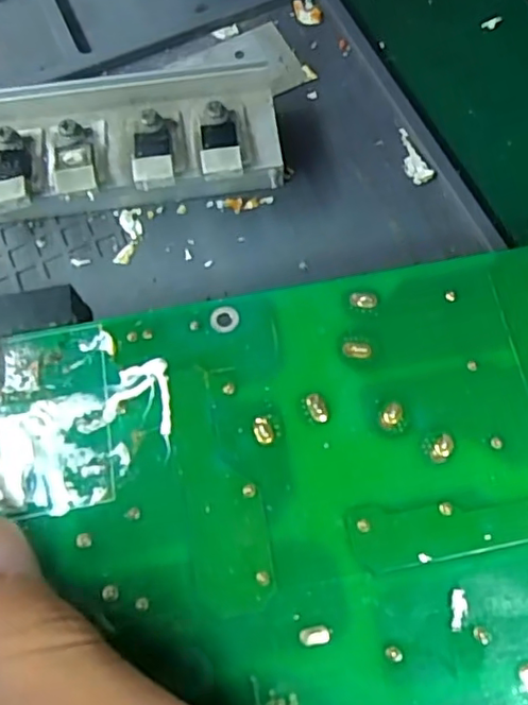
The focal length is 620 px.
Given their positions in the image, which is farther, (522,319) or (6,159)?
(6,159)

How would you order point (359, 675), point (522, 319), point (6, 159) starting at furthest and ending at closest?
point (6, 159) → point (522, 319) → point (359, 675)

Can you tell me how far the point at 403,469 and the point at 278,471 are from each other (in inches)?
0.97

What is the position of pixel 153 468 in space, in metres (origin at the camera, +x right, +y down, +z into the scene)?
(-0.022, 0.023, 0.126)

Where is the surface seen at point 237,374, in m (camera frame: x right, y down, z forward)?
(-0.005, 0.004, 0.131)

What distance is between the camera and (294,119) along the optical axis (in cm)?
19.3

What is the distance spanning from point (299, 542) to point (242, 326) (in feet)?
0.15

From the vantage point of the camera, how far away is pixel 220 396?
0.13 meters

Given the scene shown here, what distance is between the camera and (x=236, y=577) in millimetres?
117

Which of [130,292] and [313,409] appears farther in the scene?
[130,292]

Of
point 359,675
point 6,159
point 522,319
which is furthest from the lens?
point 6,159

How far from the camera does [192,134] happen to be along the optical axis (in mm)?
174

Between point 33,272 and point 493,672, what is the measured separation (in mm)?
152

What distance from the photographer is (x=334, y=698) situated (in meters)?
0.11

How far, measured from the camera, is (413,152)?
0.604ft

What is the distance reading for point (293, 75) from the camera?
0.20 m

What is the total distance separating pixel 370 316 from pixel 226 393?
3.5cm

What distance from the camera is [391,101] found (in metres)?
0.19

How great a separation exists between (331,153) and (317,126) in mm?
11

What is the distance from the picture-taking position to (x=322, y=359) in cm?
13.2

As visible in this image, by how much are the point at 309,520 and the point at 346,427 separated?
2.0 centimetres

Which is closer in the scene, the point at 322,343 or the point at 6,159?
the point at 322,343

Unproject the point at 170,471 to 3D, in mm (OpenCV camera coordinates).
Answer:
(-18, 23, 125)
